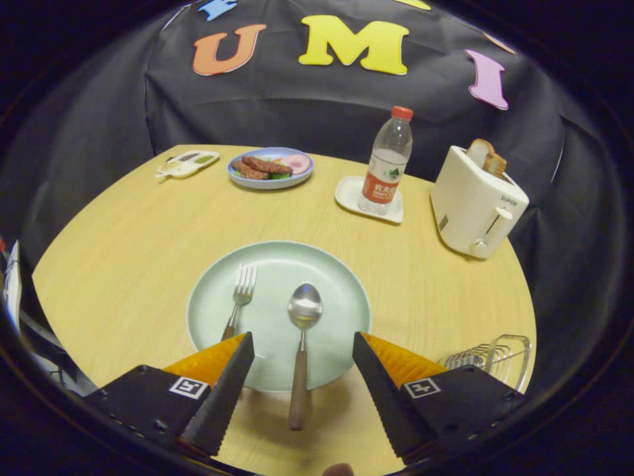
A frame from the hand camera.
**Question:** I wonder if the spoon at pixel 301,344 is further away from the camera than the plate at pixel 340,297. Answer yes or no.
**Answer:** No.

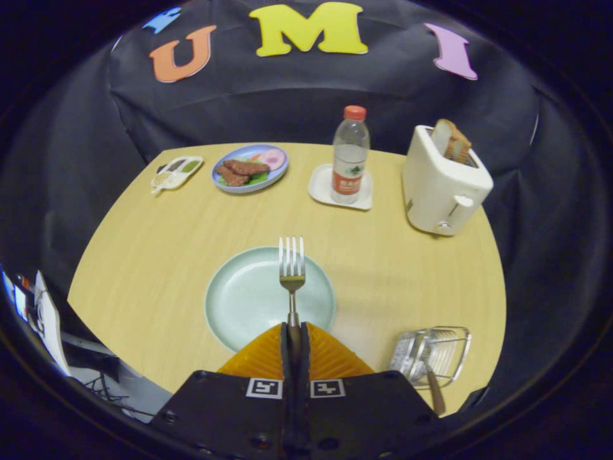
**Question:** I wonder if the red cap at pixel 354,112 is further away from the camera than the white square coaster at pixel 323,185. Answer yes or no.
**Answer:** No.

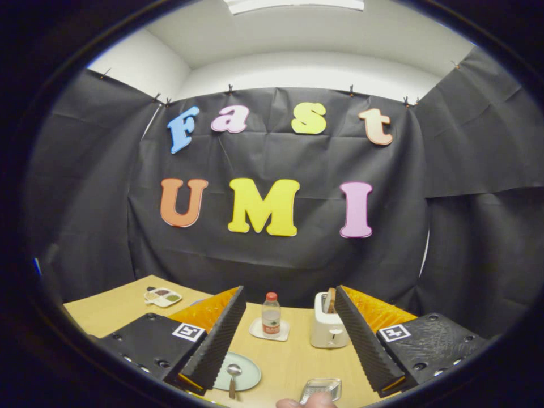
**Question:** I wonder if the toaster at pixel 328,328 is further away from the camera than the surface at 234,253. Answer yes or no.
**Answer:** No.

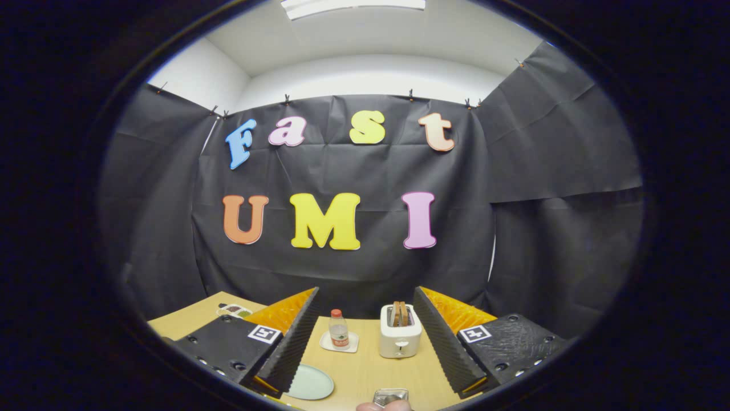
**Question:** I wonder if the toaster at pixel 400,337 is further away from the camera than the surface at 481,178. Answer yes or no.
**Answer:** No.

